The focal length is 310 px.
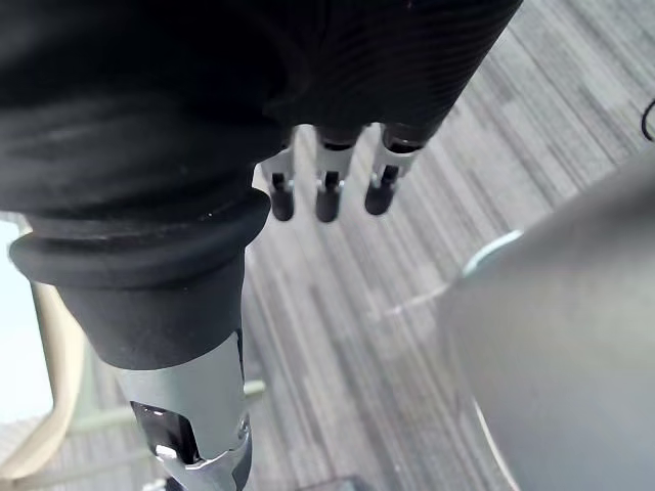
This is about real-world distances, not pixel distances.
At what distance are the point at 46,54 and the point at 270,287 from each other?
0.83m

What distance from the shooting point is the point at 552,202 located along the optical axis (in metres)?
0.54

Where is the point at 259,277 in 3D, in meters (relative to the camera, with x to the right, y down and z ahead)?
(-0.168, 0.056, 0.872)

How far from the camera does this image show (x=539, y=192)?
21.70 inches

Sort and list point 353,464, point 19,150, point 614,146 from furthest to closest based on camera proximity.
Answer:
point 353,464
point 614,146
point 19,150

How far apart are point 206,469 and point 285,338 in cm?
73.9

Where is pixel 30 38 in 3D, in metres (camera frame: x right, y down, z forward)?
(-0.030, -0.023, 0.031)

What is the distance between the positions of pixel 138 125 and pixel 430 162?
703mm

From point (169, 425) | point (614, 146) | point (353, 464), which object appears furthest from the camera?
point (353, 464)

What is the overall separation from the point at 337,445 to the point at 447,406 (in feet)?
0.87

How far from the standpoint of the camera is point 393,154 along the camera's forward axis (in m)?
0.10

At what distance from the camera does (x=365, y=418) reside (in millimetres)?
656

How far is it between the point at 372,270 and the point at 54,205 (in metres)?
0.68

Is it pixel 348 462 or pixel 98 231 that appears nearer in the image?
pixel 98 231

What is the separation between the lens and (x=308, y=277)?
2.572 ft

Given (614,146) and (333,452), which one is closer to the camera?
(614,146)

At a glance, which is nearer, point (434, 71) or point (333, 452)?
point (434, 71)

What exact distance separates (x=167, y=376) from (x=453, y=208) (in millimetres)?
651

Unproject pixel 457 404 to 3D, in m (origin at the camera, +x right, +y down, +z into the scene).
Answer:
(0.255, 0.269, 0.567)

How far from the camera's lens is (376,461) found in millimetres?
630

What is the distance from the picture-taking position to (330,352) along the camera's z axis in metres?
0.72

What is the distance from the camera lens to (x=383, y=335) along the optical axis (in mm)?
661

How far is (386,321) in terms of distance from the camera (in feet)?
2.17
